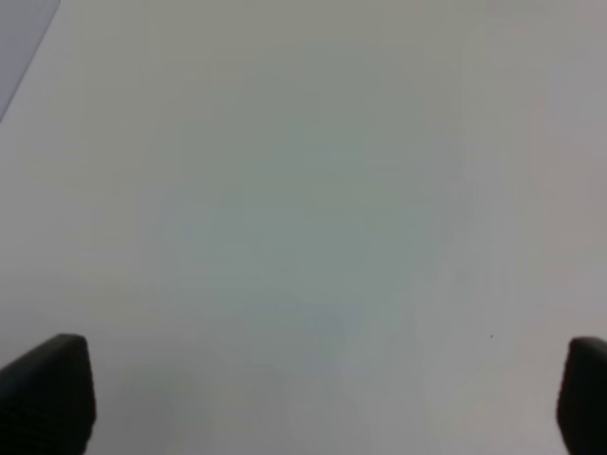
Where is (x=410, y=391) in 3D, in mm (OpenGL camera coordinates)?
(54, -85, -307)

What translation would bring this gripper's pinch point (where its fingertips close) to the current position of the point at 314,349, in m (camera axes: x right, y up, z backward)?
(0.000, -0.036, -0.197)

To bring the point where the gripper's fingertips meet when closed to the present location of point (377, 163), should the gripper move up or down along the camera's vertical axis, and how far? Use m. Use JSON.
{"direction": "up", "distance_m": 0.076}

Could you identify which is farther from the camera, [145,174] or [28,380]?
[145,174]

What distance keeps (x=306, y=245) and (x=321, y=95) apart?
0.428 ft

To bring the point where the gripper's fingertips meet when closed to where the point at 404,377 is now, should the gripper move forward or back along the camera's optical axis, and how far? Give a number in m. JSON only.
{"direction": "forward", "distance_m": 0.188}

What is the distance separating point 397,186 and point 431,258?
0.057 metres

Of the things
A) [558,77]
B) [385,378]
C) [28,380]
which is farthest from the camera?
[558,77]

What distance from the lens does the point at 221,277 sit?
0.347m

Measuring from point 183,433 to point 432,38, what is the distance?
1.127 feet

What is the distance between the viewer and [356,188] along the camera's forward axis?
0.382 meters

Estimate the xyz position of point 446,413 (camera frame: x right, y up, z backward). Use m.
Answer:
(0.071, -0.095, -0.300)

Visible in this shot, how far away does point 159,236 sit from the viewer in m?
0.363

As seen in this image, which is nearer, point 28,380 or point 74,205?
point 28,380

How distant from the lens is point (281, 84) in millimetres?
434

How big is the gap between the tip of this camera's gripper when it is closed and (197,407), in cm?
20.1

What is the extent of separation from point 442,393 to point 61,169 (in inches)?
11.18

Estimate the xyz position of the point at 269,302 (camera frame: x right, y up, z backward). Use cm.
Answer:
(-2.3, -4.3, -33.7)

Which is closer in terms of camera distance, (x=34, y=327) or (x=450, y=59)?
(x=34, y=327)

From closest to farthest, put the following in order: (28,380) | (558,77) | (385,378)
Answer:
(28,380)
(385,378)
(558,77)

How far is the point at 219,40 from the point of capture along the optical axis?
462mm

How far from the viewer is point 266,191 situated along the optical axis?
381 millimetres

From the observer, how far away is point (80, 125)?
1.359ft

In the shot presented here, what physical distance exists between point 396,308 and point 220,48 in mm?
255

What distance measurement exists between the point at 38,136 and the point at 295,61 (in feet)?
0.640

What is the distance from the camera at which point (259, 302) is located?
337 millimetres

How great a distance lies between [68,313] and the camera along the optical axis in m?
0.334
